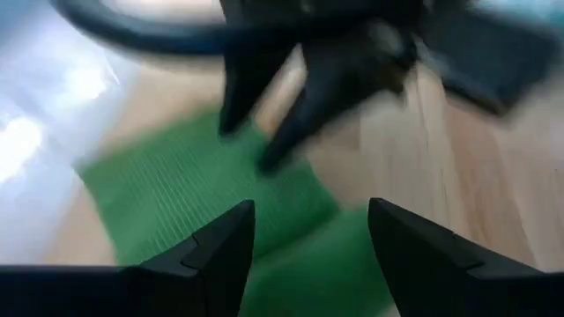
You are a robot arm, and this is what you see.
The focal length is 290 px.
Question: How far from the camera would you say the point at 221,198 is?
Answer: 15.6 centimetres

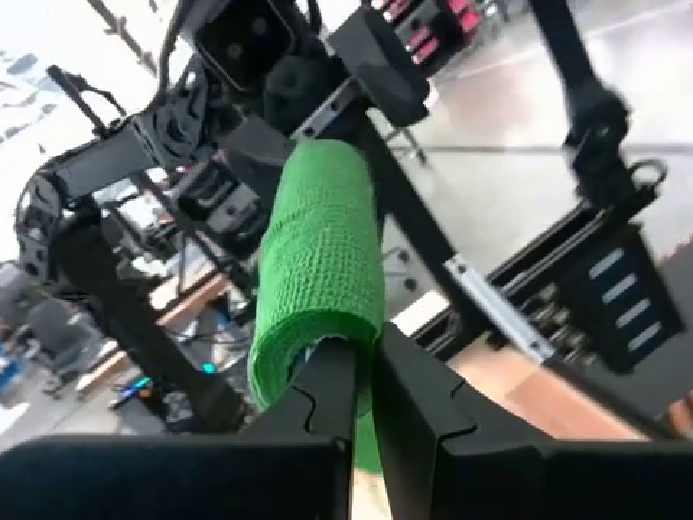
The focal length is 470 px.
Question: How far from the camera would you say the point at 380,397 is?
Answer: 9.0 centimetres

